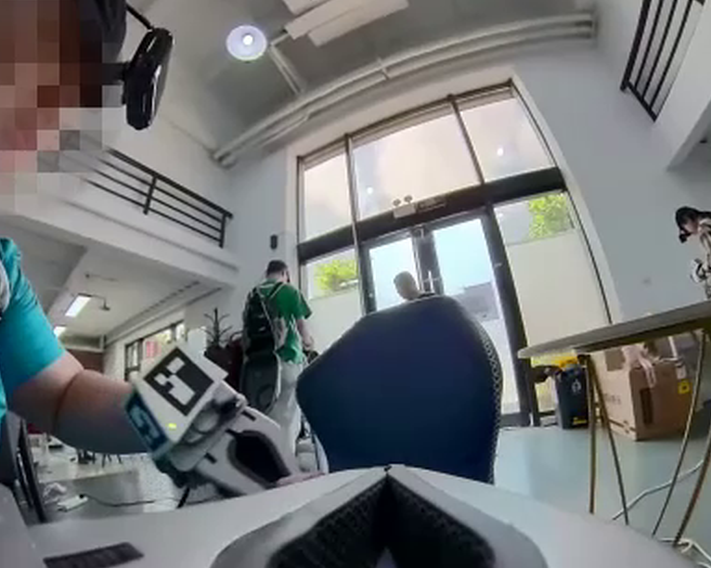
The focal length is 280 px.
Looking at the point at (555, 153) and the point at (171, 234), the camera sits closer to the point at (555, 153).
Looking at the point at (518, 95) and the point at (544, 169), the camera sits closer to the point at (544, 169).
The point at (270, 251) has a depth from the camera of 401 cm.
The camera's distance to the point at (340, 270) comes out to 380 cm.
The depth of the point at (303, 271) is 405 cm.
